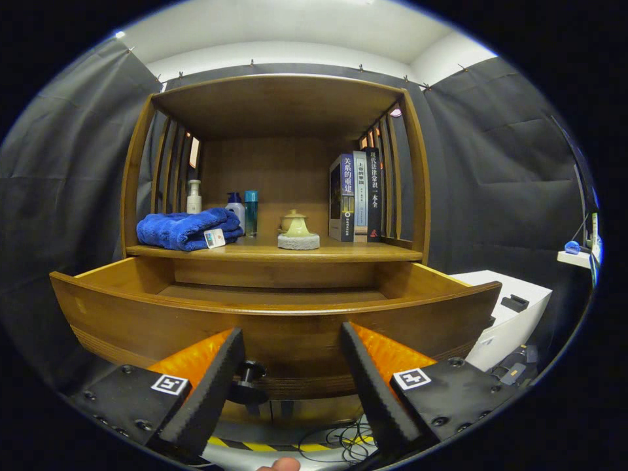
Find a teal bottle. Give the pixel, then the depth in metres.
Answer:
[251, 212], 0.574 metres

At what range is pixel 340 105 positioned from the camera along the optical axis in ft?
1.37

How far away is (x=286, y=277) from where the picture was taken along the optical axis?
1.540 ft

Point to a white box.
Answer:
[510,314]

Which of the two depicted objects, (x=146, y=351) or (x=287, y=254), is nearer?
(x=146, y=351)

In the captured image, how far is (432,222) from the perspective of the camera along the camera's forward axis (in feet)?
3.70

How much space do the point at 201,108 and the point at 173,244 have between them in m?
0.39

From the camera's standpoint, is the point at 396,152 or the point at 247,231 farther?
the point at 247,231

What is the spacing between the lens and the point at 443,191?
1118mm

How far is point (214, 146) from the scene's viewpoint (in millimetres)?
612

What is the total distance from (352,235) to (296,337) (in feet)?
1.28

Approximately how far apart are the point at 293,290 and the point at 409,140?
1.433ft

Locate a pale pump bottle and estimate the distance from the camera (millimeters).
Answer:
(193, 196), 528 millimeters

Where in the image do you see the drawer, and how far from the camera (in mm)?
[271, 320], 132 mm

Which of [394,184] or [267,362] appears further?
[394,184]

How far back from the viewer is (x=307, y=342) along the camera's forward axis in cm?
13.7

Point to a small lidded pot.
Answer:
[296,226]

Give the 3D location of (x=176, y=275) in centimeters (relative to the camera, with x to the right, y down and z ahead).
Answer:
(-33.6, 11.2, 44.0)

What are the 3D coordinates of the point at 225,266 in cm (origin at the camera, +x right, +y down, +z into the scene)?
(-20.0, 8.0, 45.2)

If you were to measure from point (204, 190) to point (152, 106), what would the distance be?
0.38 m

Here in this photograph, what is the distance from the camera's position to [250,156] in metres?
0.63

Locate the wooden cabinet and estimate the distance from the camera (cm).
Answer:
(415, 196), 35.5 cm

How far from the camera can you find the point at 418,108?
42.49 inches
